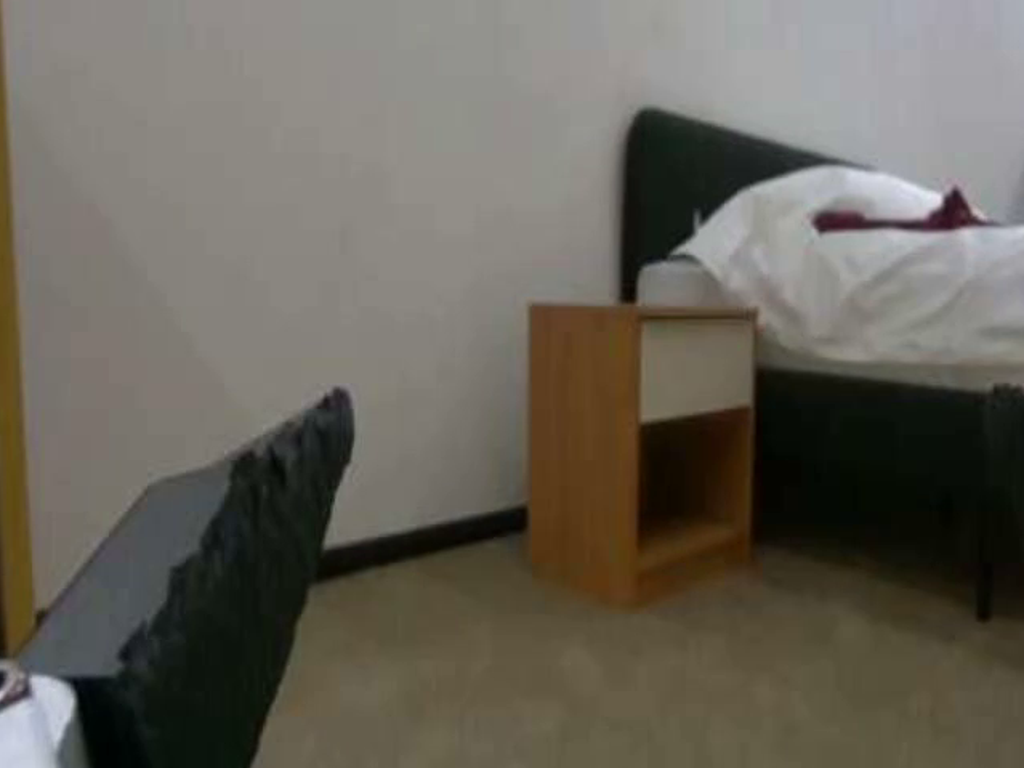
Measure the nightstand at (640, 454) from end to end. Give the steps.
Physical size ≈ 49.8 cm
Edge pixels: (528, 453), (753, 456)
Apparent size = √((753 − 528)² + (456 − 453)²) = 225 px
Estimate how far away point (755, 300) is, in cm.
178.9
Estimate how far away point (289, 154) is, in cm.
152.5
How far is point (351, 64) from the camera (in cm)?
159.6
